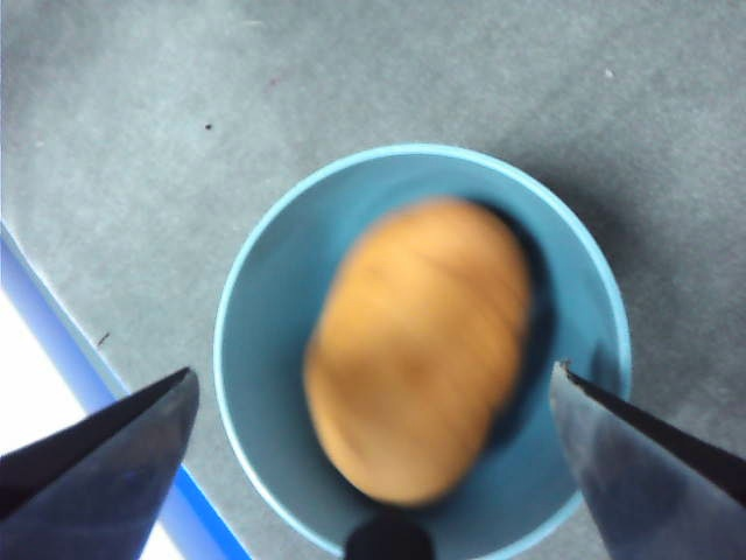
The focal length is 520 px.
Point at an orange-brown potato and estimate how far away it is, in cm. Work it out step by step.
Pixel: (415, 349)
Opposite edges: (361, 490), (476, 204)
Apparent size = sqrt((476 - 361)^2 + (490 - 204)^2) = 308 px
Actual size ≈ 9.1 cm
Depth = focal length * actual size / apparent size = 520 * 9.1 / 308 = 15.4 cm
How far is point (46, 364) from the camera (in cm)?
26.0
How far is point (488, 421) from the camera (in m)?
0.11
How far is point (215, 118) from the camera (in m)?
0.24
